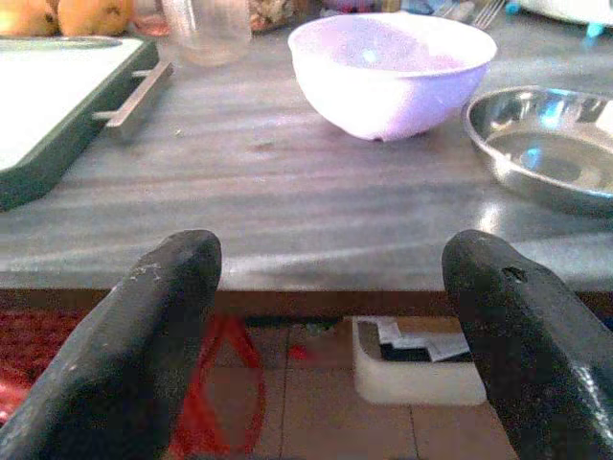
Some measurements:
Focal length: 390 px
For the point at (508,41) and the point at (331,301), how much farther from the camera is the first, in meters? Number only.
=> 0.252
Does the point at (81,145) or the point at (63,274) sit farther from the camera?
=> point at (81,145)
I want to know how far the point at (461,94) is from the camera. (in meters) Number only.
=> 0.216
How far away does the point at (69,113) sit from the point where this was shot, in meters? Number only.
=> 0.247
Does the point at (436,54) fall at a range of less than 0.1m from the camera? (Y/N)
=> N
